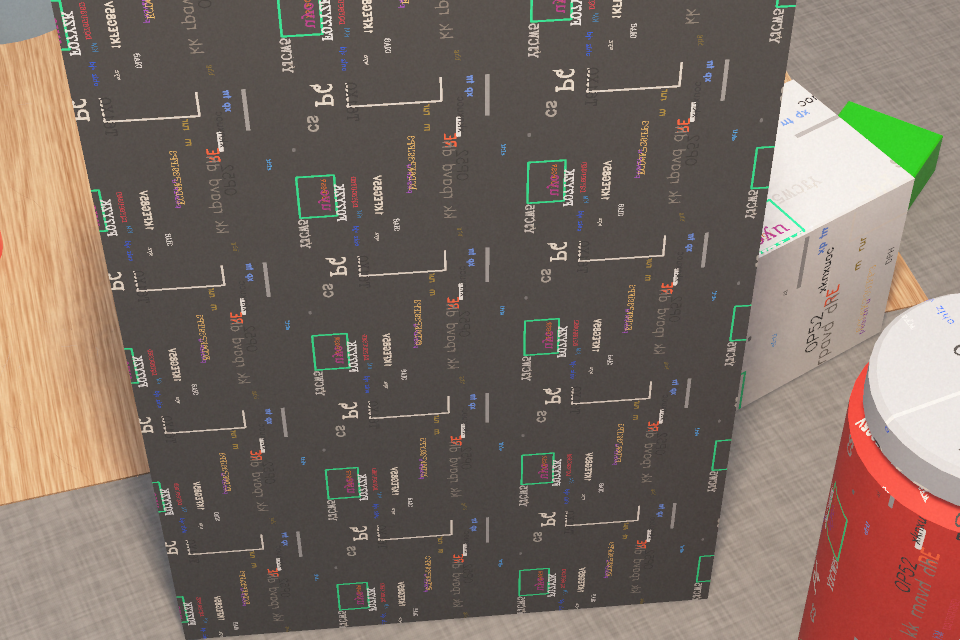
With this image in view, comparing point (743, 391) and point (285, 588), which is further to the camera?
point (743, 391)

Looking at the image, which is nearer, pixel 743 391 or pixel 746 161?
pixel 746 161

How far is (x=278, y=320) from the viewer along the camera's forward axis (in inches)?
21.02

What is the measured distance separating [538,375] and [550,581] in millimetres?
107

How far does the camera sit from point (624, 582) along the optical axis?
644mm

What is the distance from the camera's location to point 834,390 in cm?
72.3

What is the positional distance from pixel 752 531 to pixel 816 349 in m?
0.084

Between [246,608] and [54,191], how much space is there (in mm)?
247

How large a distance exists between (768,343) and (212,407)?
0.763 feet

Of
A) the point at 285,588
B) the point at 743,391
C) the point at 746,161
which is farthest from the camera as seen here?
the point at 743,391

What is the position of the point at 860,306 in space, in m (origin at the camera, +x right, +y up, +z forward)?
(0.146, 0.005, 0.719)

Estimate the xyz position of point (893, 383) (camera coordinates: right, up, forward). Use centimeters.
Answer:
(11.6, -1.8, 52.5)

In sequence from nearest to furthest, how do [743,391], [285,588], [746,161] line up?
[746,161], [285,588], [743,391]

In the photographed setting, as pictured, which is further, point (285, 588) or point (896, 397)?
point (285, 588)

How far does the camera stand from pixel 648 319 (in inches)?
21.57

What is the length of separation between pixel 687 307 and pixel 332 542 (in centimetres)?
14.9

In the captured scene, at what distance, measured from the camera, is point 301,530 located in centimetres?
60.6

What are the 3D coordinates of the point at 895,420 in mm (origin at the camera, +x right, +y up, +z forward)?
(114, -28, 516)

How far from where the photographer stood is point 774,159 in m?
0.688

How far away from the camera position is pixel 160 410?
55.7 centimetres

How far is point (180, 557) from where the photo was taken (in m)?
0.611

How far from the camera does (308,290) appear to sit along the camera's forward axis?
0.526 m

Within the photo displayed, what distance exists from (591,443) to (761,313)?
12.1cm
